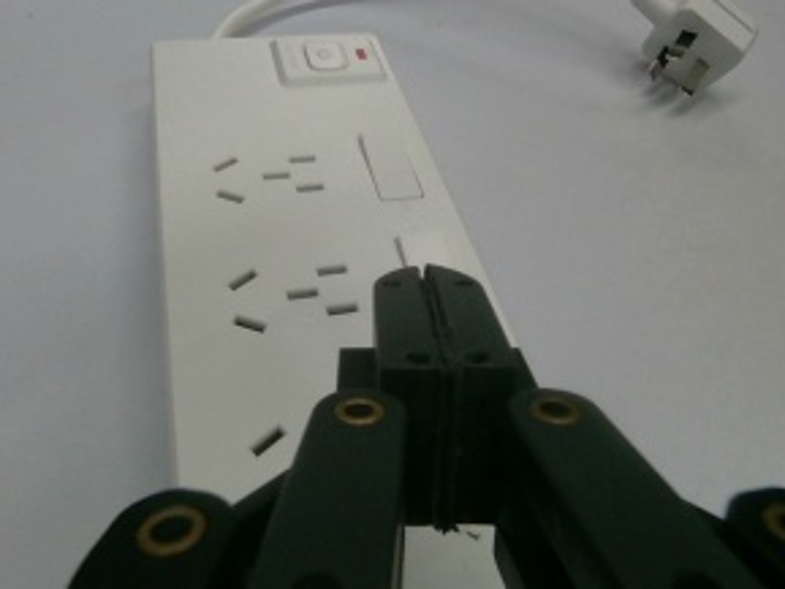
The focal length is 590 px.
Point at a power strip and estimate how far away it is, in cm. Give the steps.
Pixel: (308, 207)
Edge pixels: (163, 273), (473, 257)
Apparent size = √((473 - 163)² + (273 - 257)²) = 310 px
Physical size ≈ 8.3 cm
Distance = focal length · physical size / apparent size = 590 · 8.3 / 310 = 15.8 cm
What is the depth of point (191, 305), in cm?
14.6
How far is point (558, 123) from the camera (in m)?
0.249
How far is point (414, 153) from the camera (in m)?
0.190
